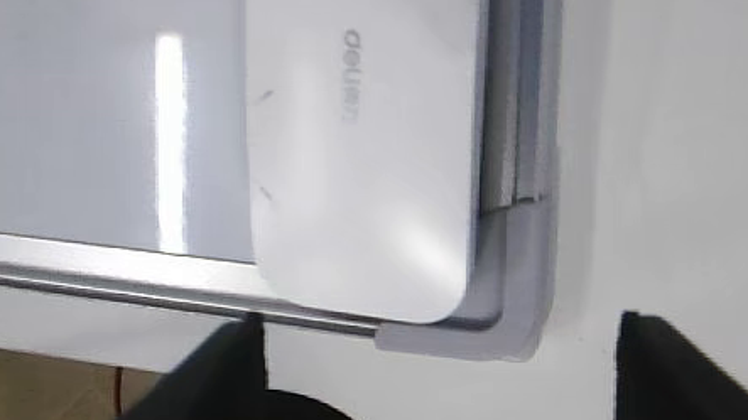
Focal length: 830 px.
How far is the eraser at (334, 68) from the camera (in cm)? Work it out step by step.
Physical size ~ 6.3 cm
Edge pixels: (246, 64), (483, 75)
Apparent size = sqrt((483 - 246)**2 + (75 - 64)**2) = 237 px
Distance from the camera = focal length * physical size / apparent size = 830 * 6.3 / 237 = 22.1 cm
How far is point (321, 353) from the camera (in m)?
0.275
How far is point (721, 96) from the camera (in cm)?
22.8
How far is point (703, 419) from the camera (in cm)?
8.9
